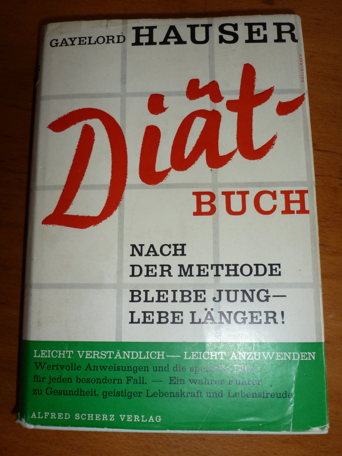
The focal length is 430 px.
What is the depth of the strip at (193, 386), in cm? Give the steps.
Edges: (21, 386), (326, 388)
Real size ≈ 14.2 cm
Size in the image = √((326 - 21)² + (388 - 386)²) = 305 px
Distance = focal length · real size / size in the image = 430 · 14.2 / 305 = 20.0 cm
